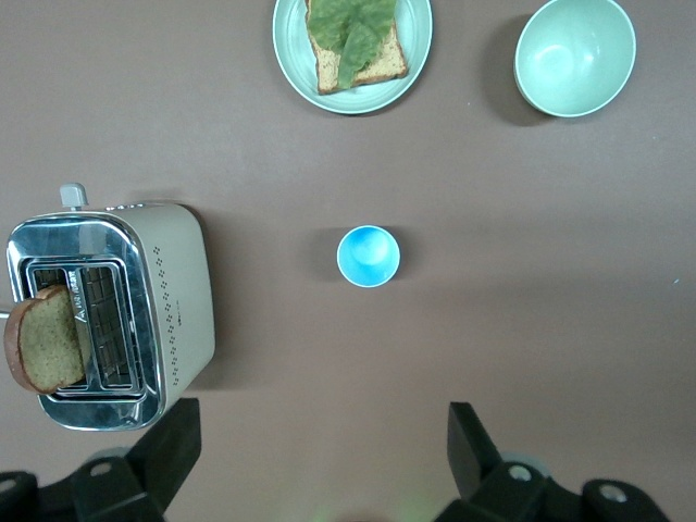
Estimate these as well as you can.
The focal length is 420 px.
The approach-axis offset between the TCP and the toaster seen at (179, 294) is 35.1cm.
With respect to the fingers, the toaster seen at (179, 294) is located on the left.
